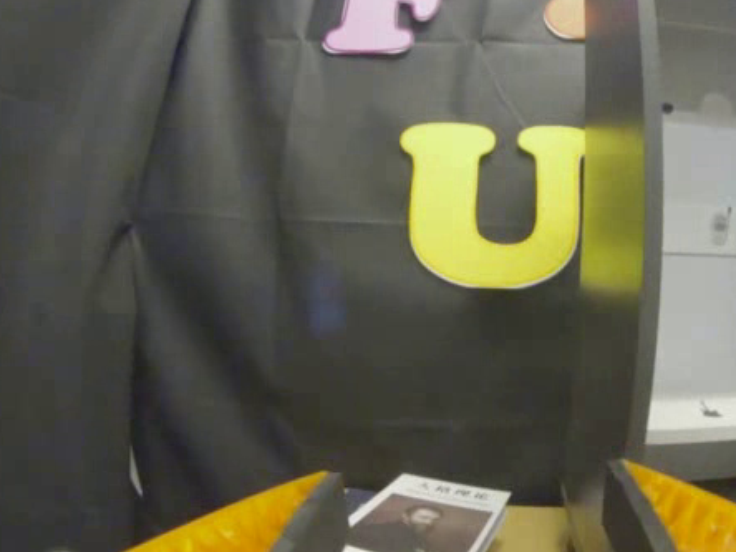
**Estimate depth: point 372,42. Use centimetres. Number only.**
99.1

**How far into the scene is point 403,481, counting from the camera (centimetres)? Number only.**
77.1

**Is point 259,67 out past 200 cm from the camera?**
No

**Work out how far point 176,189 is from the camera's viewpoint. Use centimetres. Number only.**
99.9

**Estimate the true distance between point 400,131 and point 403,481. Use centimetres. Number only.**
70.2

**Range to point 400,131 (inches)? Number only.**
38.1

